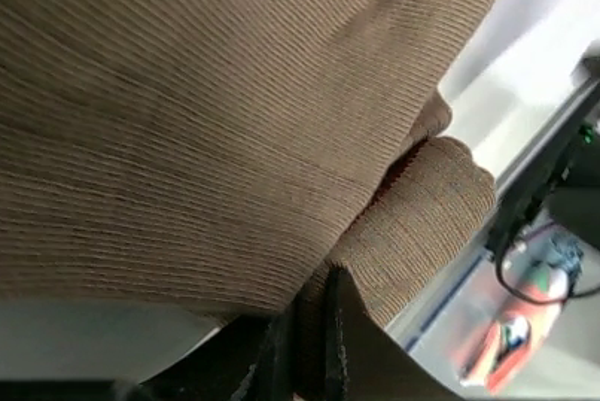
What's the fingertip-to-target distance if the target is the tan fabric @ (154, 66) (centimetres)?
around 8.1cm
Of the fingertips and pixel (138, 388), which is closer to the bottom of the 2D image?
pixel (138, 388)
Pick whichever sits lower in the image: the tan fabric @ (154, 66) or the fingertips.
the fingertips
